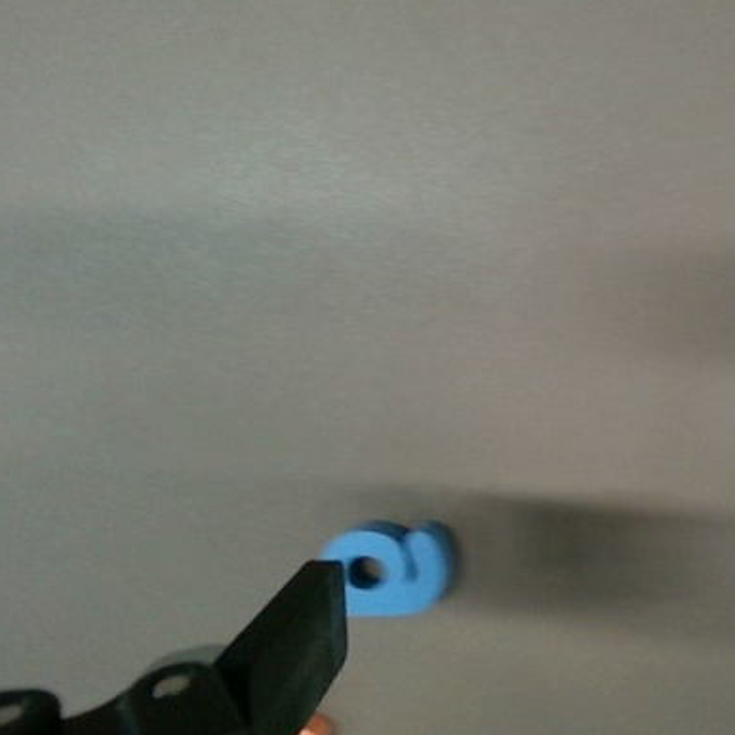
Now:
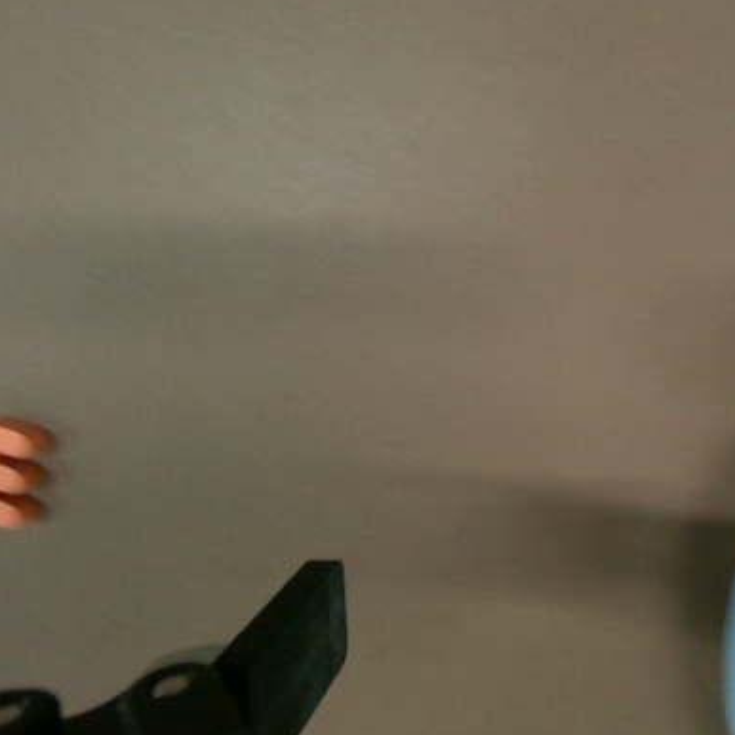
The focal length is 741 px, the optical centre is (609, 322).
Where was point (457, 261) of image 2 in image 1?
out of view
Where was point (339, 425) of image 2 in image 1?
[650, 708]
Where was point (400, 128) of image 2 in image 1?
[727, 405]
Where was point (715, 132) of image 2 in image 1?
out of view
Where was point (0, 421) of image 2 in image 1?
hidden
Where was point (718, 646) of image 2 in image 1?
out of view
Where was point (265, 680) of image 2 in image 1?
on the gripper
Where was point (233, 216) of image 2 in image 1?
[536, 494]
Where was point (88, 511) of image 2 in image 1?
out of view
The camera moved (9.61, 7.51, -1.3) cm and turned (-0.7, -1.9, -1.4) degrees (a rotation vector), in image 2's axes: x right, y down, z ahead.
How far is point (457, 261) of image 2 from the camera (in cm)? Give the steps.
Match in image 1: out of view, so can't triangulate
Depth by eye ~ 21.1 cm
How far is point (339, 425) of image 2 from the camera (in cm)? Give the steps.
Match in image 1: (650, 708)
Lens distortion: small
Without the rotation = (650, 708) rotated by (0.7, 1.9, 1.4) degrees = (665, 699)
Shift in x = 665 - 339 = 326 px
Pixels from centre = 665 - 609 = 56 px
Depth = (focal length * move right - pixels from centre * move ahead) / shift = (741 * 9.61 - 56 * (-1.3)) / 326 = (7121.01 - (-72.8)) / 326 = 7193.81 / 326 = 22.1 cm
